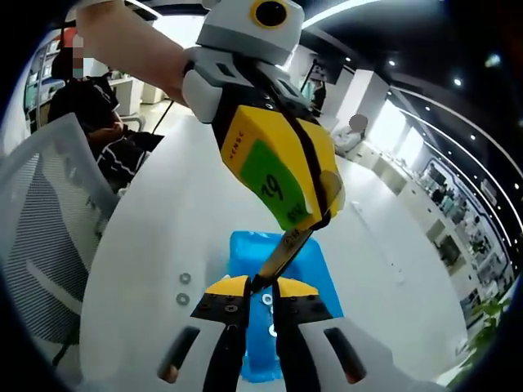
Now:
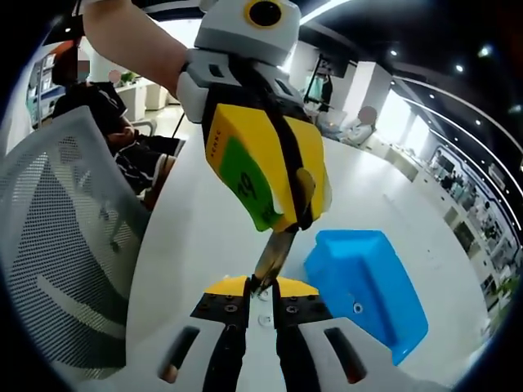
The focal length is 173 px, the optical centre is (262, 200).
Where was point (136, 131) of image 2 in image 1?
[125, 126]
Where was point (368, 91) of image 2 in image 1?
[363, 100]
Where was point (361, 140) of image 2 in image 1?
[349, 147]
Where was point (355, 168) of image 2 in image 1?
hidden
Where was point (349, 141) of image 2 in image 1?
[336, 148]
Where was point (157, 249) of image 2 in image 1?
[115, 234]
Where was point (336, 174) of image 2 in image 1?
hidden
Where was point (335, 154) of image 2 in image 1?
hidden
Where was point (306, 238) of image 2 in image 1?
hidden
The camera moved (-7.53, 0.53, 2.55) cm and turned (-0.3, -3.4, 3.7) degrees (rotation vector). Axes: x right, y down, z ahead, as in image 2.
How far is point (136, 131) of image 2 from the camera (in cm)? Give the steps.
In image 1: (125, 126)
Lens distortion: too large to triangulate
Estimated depth ≈ 70.8 cm
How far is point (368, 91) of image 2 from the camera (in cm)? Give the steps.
In image 1: (363, 100)
Lens distortion: too large to triangulate
Estimated depth ≈ 281.6 cm
